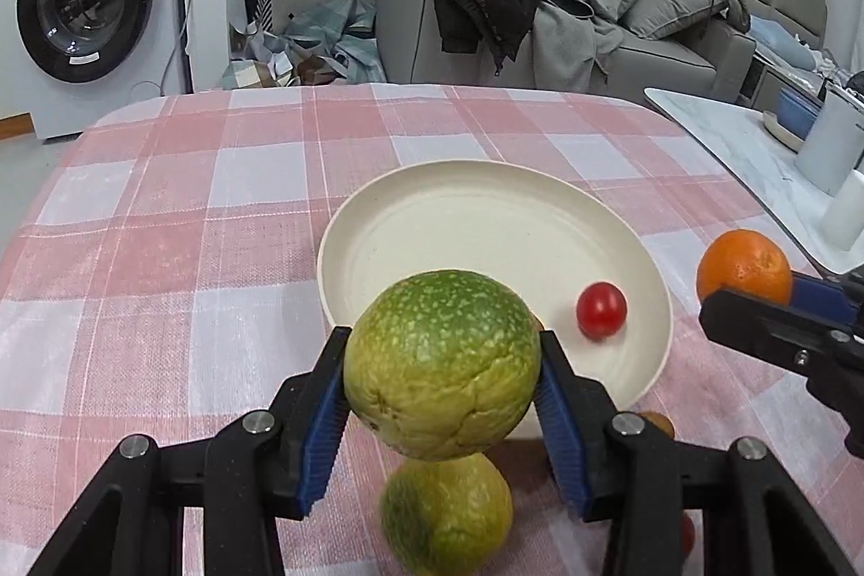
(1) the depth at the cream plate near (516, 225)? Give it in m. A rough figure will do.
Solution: 0.29
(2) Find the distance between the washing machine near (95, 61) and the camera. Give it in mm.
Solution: 854
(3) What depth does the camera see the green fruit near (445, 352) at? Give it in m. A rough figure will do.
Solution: 0.09
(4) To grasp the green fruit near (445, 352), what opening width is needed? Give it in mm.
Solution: 44
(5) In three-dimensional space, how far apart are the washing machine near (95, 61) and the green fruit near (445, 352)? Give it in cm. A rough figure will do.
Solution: 132
